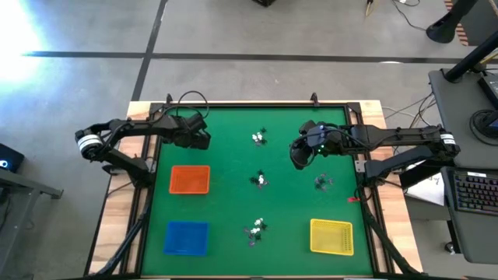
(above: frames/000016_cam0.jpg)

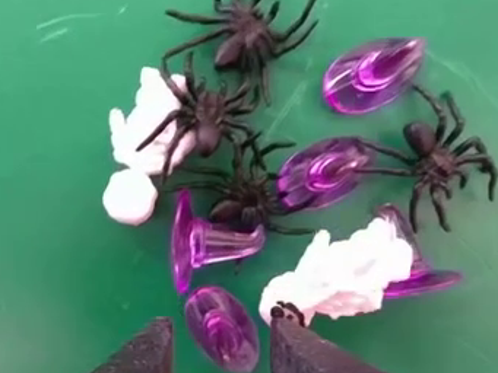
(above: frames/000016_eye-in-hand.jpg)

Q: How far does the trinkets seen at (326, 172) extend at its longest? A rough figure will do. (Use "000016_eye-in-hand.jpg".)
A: 1 in.
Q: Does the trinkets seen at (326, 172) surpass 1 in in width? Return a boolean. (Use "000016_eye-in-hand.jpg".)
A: False
